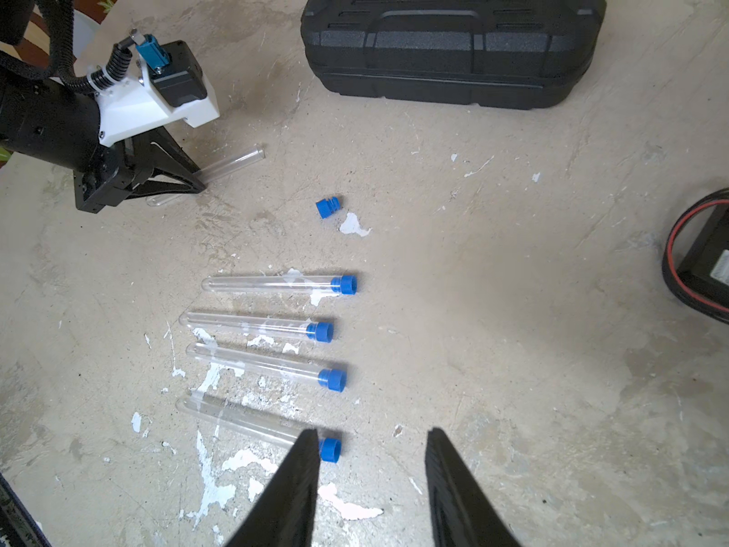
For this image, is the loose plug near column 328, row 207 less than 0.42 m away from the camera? Yep.
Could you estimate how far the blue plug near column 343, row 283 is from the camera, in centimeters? Depth: 26.4 cm.
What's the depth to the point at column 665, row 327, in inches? The depth is 8.2 in.
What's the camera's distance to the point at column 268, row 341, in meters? Somewhere near 0.286 m.
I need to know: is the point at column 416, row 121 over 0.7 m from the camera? Nope.
